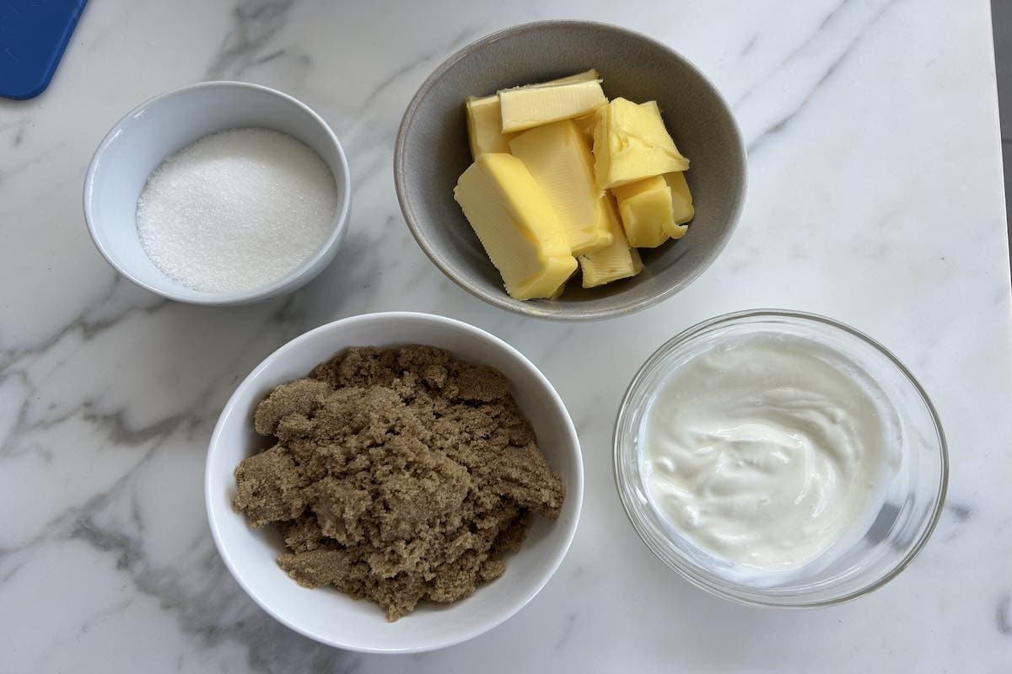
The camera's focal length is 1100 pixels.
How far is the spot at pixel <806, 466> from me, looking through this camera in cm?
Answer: From the lens, the spot at pixel <806, 466> is about 43.5 cm away.
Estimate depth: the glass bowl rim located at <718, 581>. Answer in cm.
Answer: The camera is separated from the glass bowl rim located at <718, 581> by 42.9 cm.
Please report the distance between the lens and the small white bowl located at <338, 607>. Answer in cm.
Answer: Relative to the camera, the small white bowl located at <338, 607> sits at a depth of 40.7 cm.
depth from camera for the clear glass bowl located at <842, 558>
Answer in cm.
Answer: Looking through the camera, the clear glass bowl located at <842, 558> is about 44.5 cm away.
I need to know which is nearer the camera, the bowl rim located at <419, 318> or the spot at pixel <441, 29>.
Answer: Checking the bowl rim located at <419, 318> against the spot at pixel <441, 29>, the one with less depth is the bowl rim located at <419, 318>.
